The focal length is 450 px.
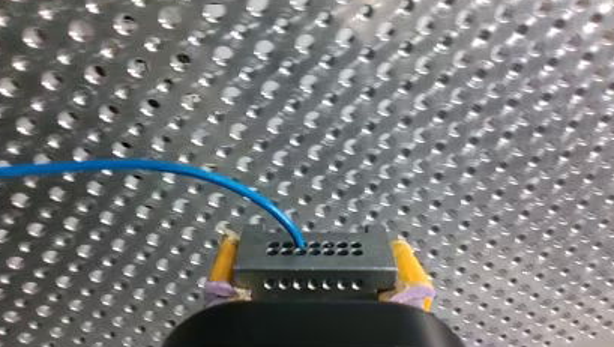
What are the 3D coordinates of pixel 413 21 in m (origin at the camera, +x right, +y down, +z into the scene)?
(0.052, -0.074, 0.223)

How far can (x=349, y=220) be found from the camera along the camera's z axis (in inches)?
10.93

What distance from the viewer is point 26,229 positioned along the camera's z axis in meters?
0.25

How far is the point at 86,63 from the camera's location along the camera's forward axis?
214 millimetres

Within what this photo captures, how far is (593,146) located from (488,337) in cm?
16.6

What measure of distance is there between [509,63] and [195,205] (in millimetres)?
187

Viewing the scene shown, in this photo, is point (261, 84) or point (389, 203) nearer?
point (261, 84)

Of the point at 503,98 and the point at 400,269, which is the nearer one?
the point at 400,269

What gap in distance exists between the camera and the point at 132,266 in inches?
10.92

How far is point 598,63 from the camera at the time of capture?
0.809 ft

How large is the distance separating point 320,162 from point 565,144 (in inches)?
5.79

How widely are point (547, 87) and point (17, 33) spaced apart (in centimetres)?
26.5

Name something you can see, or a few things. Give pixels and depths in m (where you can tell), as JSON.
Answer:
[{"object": "tabletop", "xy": [476, 105], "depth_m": 0.253}, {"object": "connector", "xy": [311, 266], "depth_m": 0.124}, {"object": "blue cable", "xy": [140, 167]}]

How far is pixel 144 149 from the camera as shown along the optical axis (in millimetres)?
239

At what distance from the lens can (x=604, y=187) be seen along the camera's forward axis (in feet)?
0.96

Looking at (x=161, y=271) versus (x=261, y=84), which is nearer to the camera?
(x=261, y=84)

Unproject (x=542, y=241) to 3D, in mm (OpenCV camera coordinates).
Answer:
(160, 46, 306)

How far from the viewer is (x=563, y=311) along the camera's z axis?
347 millimetres
